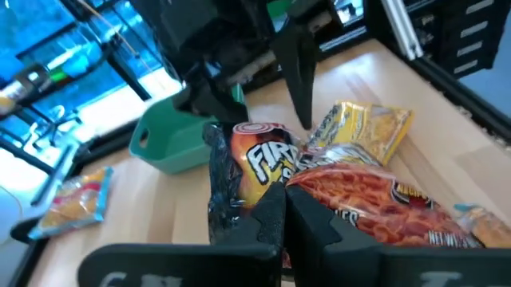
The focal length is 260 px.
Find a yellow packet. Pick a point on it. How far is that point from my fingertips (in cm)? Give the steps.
Where the fingertips would meet: pixel (281, 191), depth ~ 11.0 cm
Yellow packet: pixel (370, 124), depth ~ 32.2 cm
Forward = object depth - fingertip depth = 32.2 - 11.0 = 21.2 cm
Right of the fingertips ~ 13.0 cm
Down from the fingertips ~ -4.6 cm
Distance = sqrt(forward**2 + right**2 + down**2) = sqrt(21.2**2 + 13.0**2 + (-4.6)**2) = 25.3 cm
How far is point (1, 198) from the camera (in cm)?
266.8
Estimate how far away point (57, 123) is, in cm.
323.4
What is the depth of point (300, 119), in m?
0.22
